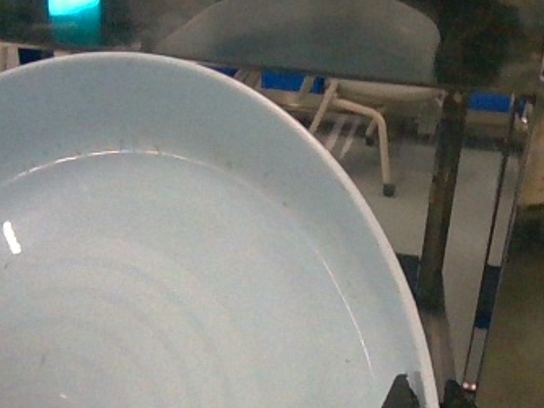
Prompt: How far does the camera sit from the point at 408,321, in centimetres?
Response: 9

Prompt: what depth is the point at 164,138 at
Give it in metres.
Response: 0.14

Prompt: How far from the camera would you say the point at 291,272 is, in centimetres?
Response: 12

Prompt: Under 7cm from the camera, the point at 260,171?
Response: No.

